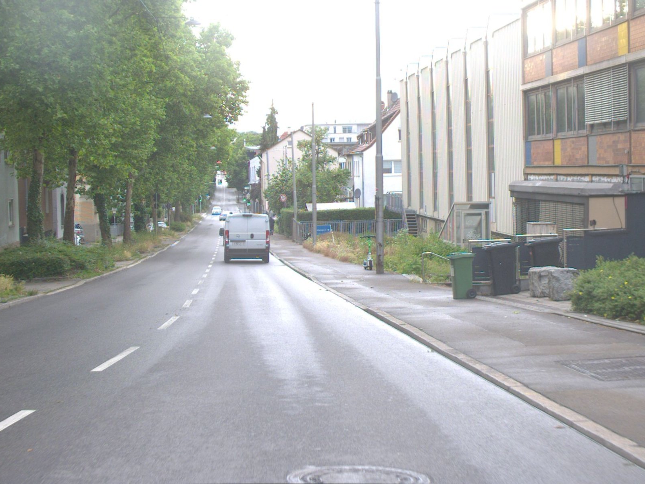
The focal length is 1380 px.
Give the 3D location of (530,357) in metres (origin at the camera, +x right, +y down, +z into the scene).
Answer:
(2.22, 1.22, 14.77)

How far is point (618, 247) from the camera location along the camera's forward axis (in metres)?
22.4

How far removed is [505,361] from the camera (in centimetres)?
1454

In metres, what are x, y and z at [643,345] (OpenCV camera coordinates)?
(3.63, 1.16, 15.70)

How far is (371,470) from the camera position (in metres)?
8.43

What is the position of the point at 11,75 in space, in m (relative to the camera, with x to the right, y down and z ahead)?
(-8.43, -4.50, 37.29)

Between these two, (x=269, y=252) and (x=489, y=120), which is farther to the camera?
(x=489, y=120)

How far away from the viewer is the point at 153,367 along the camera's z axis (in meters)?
14.9

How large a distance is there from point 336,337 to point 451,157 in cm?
6183

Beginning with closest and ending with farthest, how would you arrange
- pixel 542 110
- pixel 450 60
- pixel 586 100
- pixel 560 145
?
pixel 586 100, pixel 560 145, pixel 542 110, pixel 450 60

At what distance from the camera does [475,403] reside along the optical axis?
450 inches

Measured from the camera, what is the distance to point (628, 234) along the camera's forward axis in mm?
22408

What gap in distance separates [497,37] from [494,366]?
52061 millimetres

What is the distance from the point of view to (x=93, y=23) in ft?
123

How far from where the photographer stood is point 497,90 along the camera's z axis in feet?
213

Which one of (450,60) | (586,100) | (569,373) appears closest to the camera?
(569,373)

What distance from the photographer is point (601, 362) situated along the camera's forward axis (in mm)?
13870

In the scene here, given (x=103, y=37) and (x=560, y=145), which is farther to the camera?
(x=560, y=145)

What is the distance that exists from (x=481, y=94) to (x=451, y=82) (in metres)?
10.9

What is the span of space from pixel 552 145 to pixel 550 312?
32.3 metres

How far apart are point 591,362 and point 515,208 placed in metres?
47.9

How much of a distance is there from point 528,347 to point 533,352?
85 centimetres
